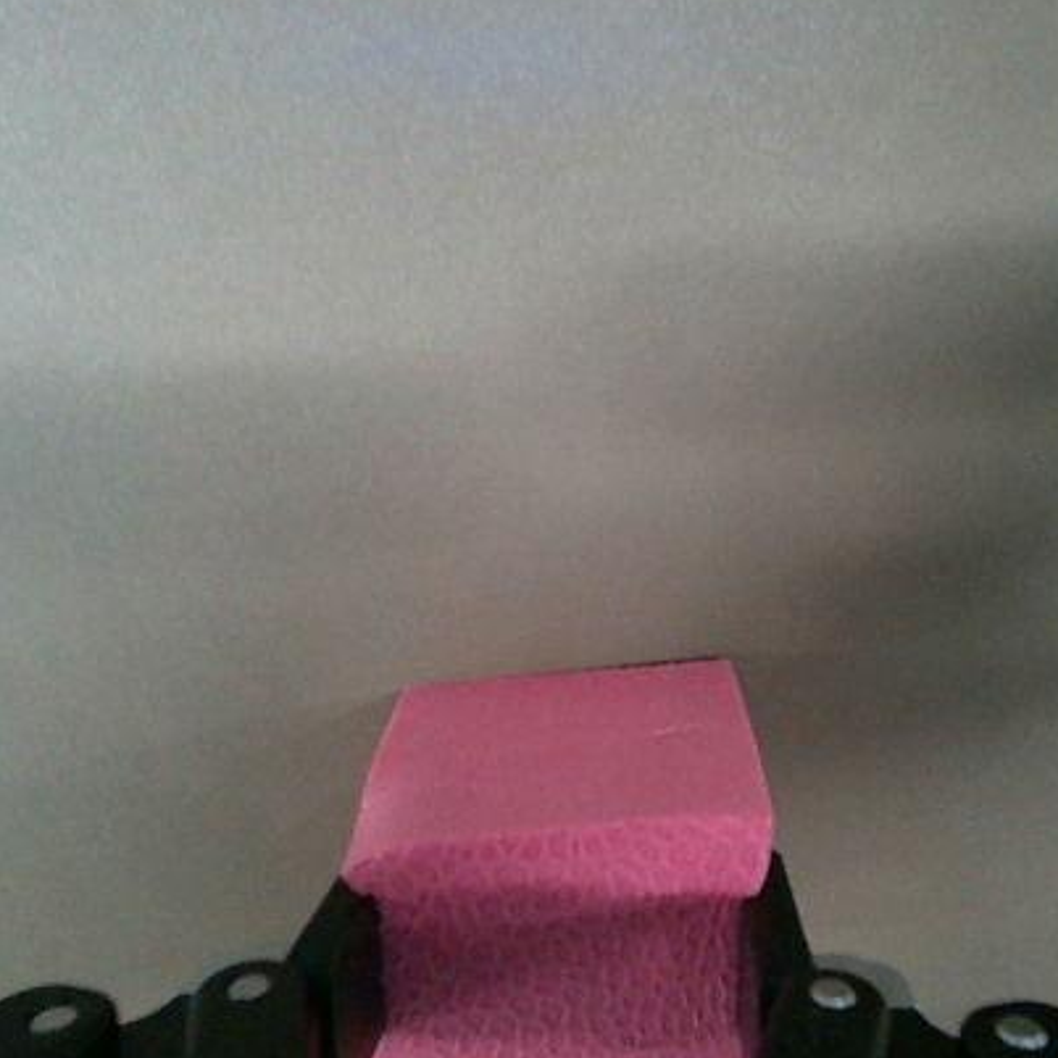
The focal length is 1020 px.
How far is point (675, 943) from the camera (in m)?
0.137
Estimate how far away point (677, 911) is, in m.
0.136
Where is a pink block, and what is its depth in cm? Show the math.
Location: (561, 843)
Edge pixels: (386, 939), (737, 908)
Size in the image = sqrt((737 - 386)**2 + (939 - 908)**2) = 352 px
Physical size ~ 4.7 cm
Distance from the camera = focal length * physical size / size in the image = 1020 * 4.7 / 352 = 13.6 cm
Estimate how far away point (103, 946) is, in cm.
19.5
